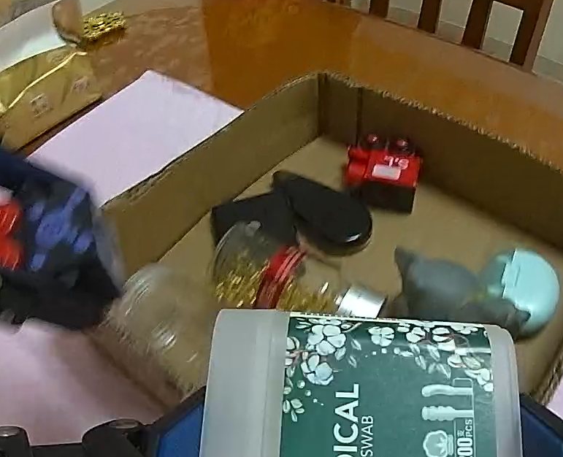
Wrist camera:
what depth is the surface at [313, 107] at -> about 41.4 cm
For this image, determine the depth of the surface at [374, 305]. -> about 26.7 cm
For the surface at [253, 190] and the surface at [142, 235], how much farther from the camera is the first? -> about 6.0 cm
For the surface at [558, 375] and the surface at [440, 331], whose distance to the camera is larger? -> the surface at [558, 375]
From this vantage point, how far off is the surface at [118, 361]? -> about 30.4 cm
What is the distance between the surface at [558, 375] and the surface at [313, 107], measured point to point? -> about 27.6 cm
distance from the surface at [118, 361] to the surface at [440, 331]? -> about 22.4 cm
